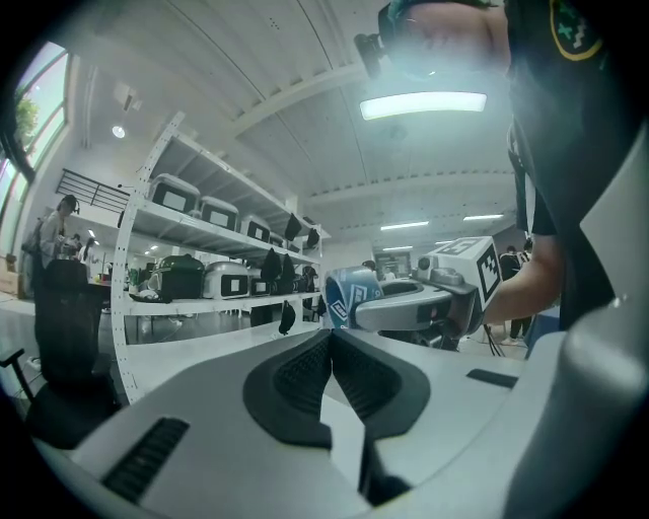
Give the pixel coordinates of the roll.
Answer:
(349, 297)
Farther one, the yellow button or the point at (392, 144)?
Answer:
not visible
